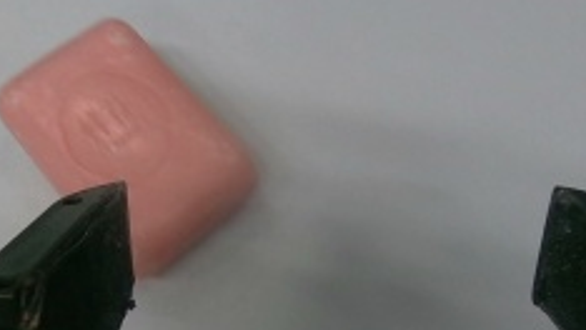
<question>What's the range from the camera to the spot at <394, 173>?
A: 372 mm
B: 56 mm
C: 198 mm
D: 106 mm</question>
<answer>C</answer>
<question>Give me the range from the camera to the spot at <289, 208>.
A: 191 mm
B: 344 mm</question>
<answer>A</answer>
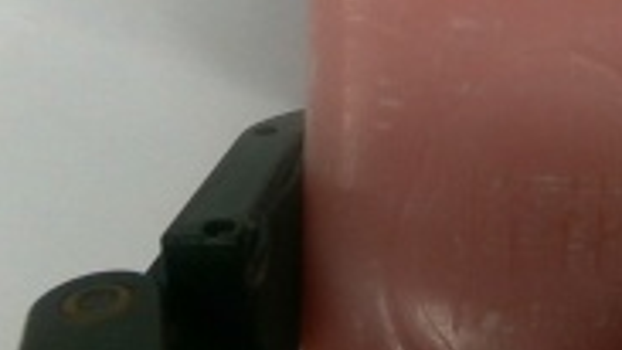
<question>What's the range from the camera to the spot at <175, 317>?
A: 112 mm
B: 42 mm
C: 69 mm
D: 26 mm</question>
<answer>C</answer>
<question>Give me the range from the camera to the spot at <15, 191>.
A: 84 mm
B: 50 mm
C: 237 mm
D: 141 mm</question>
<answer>D</answer>
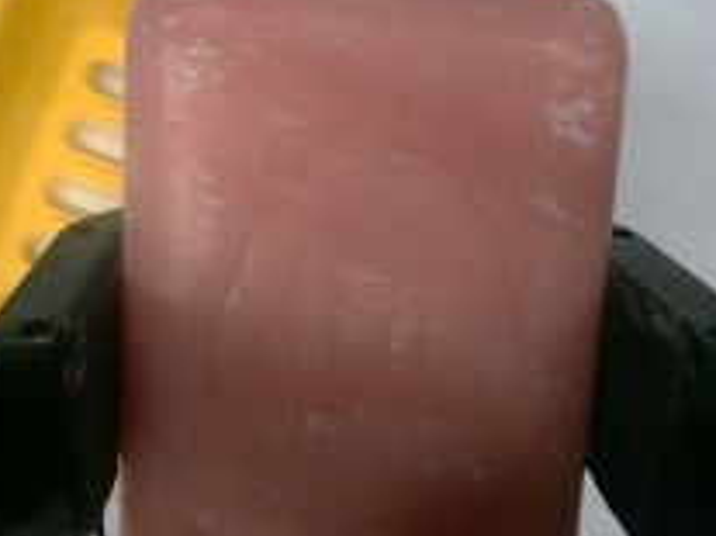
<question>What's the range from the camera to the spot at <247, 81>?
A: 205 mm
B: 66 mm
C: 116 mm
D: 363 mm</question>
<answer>B</answer>
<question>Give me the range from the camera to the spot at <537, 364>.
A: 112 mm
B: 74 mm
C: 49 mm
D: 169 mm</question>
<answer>B</answer>
